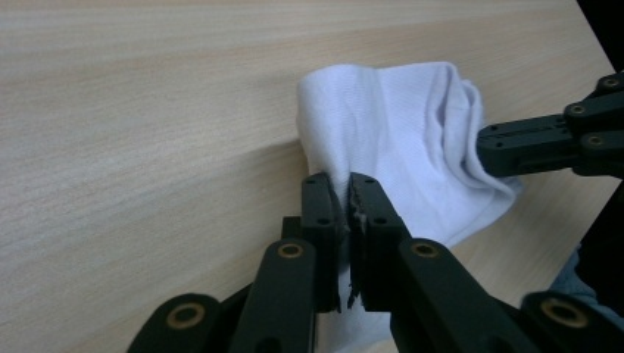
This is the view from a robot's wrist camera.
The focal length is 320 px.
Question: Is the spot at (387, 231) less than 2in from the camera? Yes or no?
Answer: No.

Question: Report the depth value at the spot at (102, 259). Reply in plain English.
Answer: The camera sees the spot at (102, 259) at a depth of 9.4cm.

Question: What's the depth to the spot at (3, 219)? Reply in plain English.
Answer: The spot at (3, 219) sits 8.6cm from the camera.

